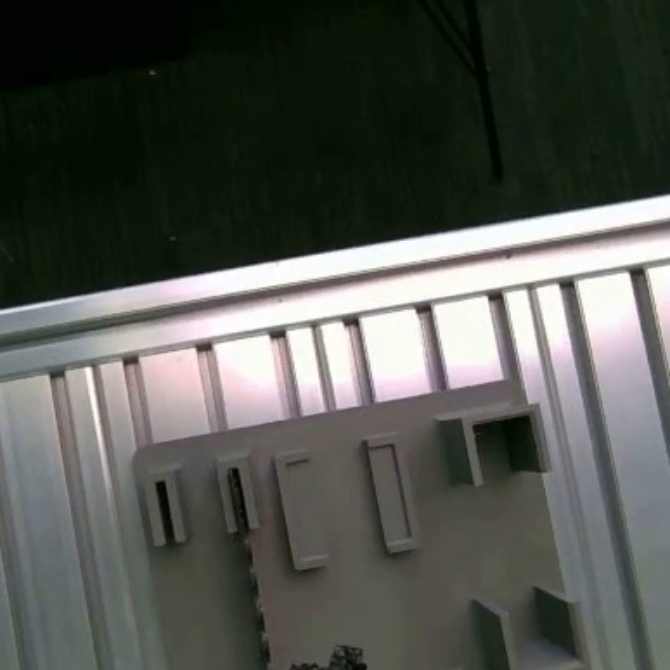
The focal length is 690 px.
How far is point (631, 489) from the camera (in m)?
0.365
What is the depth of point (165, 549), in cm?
35.3
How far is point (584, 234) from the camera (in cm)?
37.3
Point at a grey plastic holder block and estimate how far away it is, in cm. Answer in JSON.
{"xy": [553, 653], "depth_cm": 32.9}
